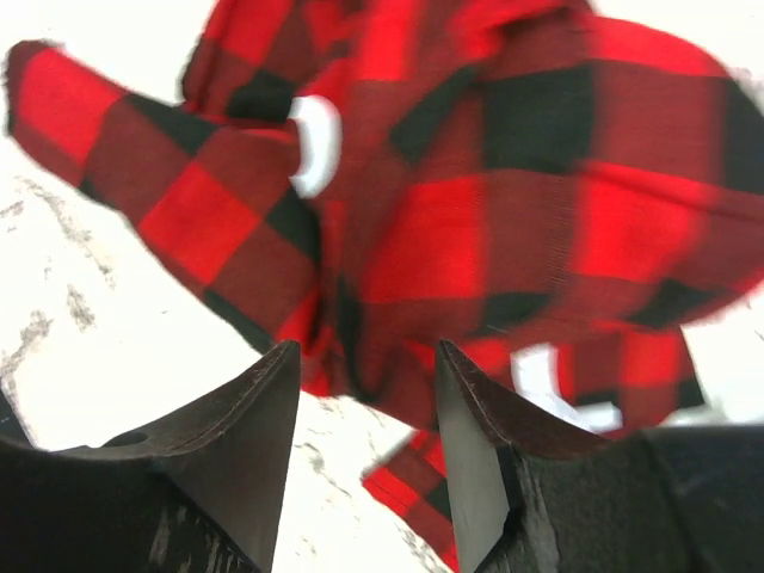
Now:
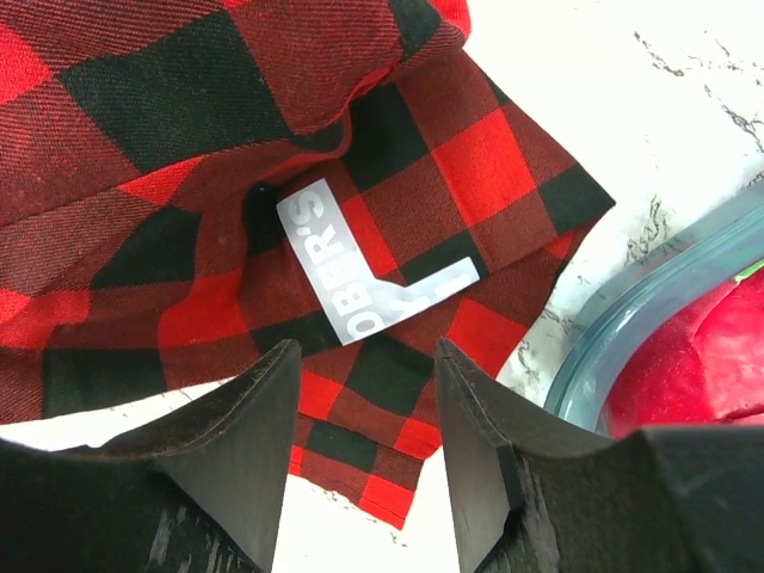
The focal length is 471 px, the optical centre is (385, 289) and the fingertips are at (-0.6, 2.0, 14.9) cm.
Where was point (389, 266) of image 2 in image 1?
[568, 390]
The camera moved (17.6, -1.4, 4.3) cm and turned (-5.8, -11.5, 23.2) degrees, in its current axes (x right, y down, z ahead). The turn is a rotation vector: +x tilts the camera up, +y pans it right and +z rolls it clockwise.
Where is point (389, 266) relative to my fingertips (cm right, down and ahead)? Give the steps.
Same point in image 1: (568, 390)
Lens distortion: small
With the camera's turn undone = (568, 390) rotated by (5.8, 11.5, -23.2) degrees = (702, 242)
Parallax in x = 702 − 389 = 313 px
Pixels from centre = 702 − 385 = 317 px
Depth = (focal length × move right − pixels from centre × move ahead) ÷ parallax = (471 × 17.6 − 317 × 4.3) ÷ 313 = (8289.6 − 1363.1) ÷ 313 = 6926.5 ÷ 313 = 22.1 cm
Right of the camera = (x − centre x) × depth ÷ focal length = (389 − 385) × 22.1 ÷ 471 = 0.2 cm
Down from the camera = (y − centre y) × depth ÷ focal length = (266 − 289) × 22.1 ÷ 471 = -1.1 cm
From the fingertips = (right, down, depth) − fingertips = (0.2, -1.1, 22.1) − (-0.6, 2.0, 14.9) = (0.8, -3.1, 7.2) cm
Would the fingertips close on that exact spot? no
